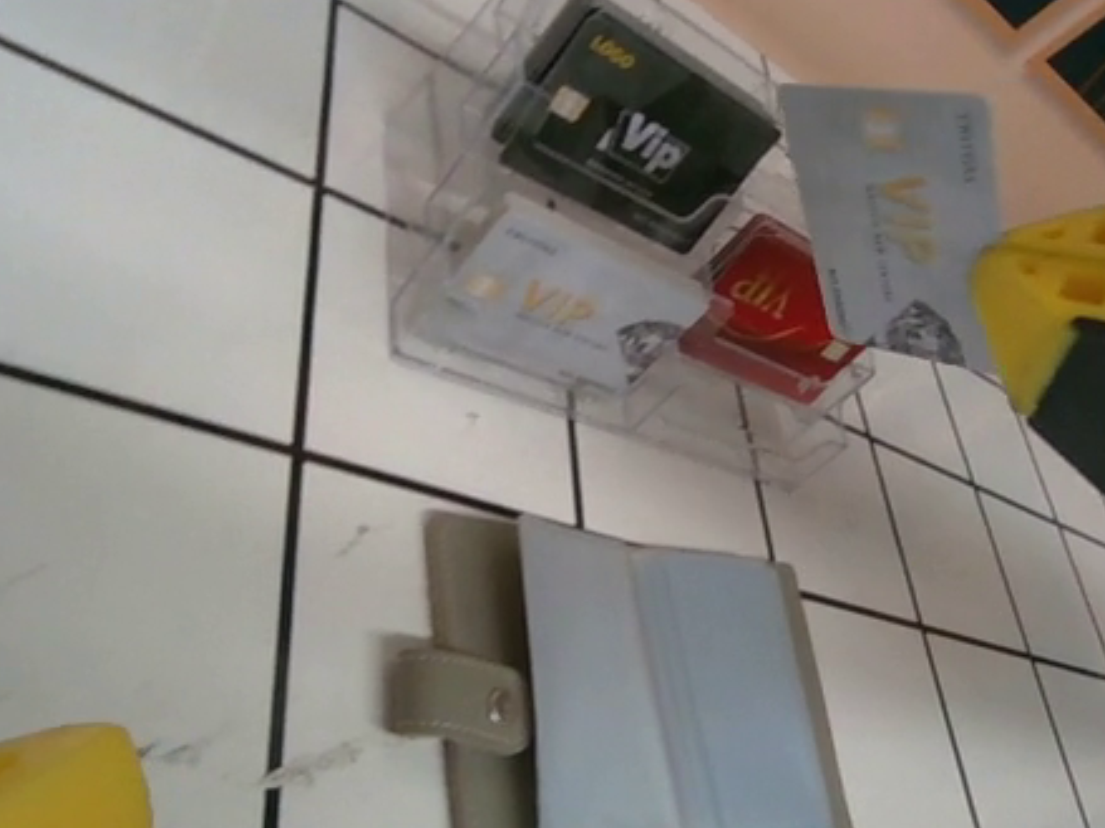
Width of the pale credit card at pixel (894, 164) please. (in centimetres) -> 4.8 centimetres
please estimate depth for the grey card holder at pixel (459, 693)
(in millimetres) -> 247 millimetres
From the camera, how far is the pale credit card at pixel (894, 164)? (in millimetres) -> 236 millimetres
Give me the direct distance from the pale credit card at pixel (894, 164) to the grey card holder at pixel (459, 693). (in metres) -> 0.166 metres
